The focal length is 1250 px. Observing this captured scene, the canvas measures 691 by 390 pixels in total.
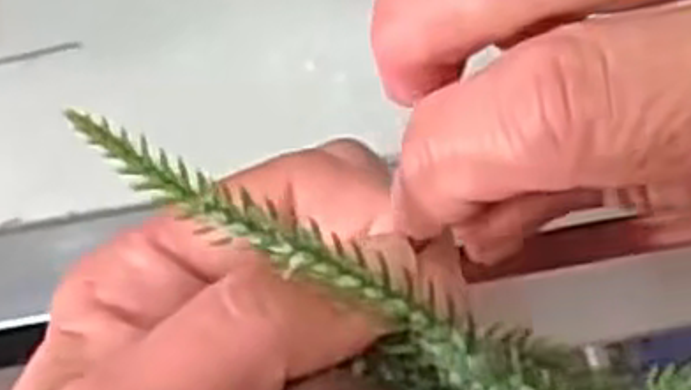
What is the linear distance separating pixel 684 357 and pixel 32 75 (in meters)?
0.348

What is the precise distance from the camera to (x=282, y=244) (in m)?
0.183

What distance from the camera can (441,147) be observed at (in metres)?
0.173

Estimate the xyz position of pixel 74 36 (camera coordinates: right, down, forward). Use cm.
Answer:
(-8.3, -4.9, 37.9)

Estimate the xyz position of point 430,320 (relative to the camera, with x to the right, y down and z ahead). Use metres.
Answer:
(0.013, 0.019, 0.191)

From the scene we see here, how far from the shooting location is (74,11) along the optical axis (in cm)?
38.3

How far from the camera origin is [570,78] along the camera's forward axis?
0.157 metres

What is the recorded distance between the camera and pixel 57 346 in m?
0.213

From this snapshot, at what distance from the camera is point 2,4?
0.382 m

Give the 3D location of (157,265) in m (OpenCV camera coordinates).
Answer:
(-0.033, 0.012, 0.218)

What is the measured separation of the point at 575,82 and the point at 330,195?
0.220 feet

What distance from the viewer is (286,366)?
7.53 inches

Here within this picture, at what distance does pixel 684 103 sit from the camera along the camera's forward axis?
0.153 metres

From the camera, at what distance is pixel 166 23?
38.3cm
